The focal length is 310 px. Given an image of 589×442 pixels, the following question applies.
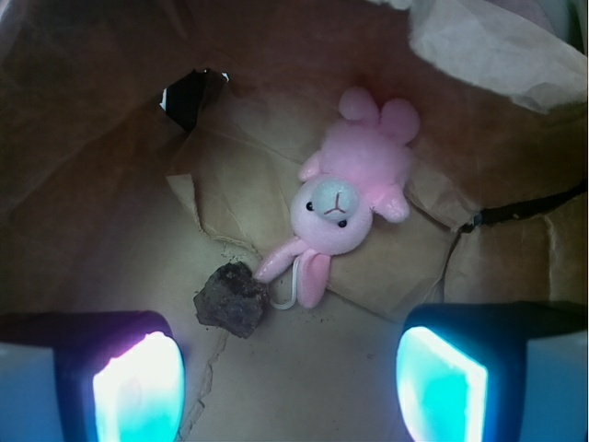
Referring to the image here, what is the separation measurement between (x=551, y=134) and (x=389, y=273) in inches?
3.58

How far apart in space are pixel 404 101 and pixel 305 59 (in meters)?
0.043

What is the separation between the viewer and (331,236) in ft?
0.457

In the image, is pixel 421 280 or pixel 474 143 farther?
pixel 421 280

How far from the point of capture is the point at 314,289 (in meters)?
0.142

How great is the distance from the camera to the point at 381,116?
12.6cm

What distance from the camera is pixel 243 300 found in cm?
12.8

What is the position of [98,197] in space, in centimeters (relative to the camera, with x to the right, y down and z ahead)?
(-8.9, -1.3, 14.6)

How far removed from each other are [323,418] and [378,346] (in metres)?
0.045

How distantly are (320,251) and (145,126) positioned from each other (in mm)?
111

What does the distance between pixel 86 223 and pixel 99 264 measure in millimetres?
23

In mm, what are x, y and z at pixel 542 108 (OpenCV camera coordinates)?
(57, -25, 60)

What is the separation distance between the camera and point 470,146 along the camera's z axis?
0.385ft

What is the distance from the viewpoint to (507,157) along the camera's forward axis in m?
0.107

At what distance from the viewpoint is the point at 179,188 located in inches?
5.64

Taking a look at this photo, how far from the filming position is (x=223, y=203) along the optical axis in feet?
0.519

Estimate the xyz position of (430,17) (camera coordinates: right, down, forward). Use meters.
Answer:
(0.034, -0.046, 0.064)

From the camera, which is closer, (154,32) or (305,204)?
(154,32)

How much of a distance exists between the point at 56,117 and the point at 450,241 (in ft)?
0.575

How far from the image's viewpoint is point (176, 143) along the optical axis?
0.167m

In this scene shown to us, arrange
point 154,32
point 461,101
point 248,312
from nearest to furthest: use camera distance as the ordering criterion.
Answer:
point 154,32 < point 461,101 < point 248,312

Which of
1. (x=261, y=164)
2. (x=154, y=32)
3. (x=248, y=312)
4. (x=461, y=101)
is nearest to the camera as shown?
(x=154, y=32)

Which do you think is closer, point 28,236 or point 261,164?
point 28,236
